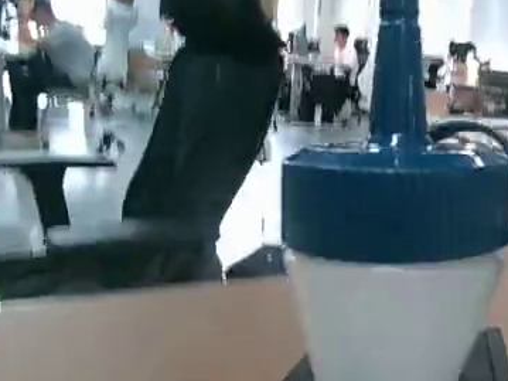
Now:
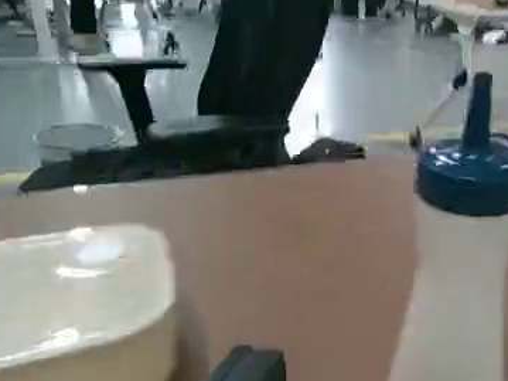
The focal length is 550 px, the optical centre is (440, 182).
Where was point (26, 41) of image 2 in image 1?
out of view
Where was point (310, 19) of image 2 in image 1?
[251, 118]
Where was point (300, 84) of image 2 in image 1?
[237, 187]
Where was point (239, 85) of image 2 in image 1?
[170, 187]
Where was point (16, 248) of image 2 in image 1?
out of view
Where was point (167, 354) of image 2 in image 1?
out of view
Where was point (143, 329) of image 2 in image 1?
out of view
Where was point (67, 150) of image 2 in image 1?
out of view
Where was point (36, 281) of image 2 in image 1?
out of view
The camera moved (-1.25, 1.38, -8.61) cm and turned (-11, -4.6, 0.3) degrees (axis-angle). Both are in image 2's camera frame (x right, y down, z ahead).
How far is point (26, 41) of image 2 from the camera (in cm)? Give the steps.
In image 1: out of view, so can't triangulate
Depth by eye ≈ 401.9 cm
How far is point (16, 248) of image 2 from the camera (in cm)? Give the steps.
In image 1: out of view, so can't triangulate
Depth by eye ≈ 31.2 cm
